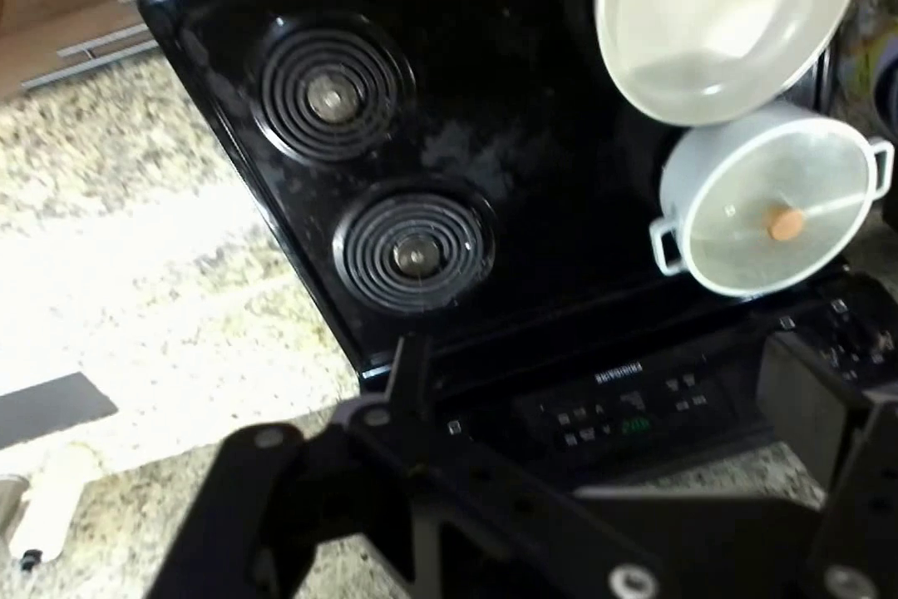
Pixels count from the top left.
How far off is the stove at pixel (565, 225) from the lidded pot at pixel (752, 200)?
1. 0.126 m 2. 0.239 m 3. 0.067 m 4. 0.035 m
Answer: 2.
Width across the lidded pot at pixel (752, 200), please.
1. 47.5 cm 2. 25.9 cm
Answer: 2.
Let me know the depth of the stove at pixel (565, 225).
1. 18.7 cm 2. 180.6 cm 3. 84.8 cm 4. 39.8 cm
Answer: 3.
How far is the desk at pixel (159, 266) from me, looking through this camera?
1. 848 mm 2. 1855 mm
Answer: 1.
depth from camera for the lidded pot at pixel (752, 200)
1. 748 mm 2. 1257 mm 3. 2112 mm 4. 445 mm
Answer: 1.
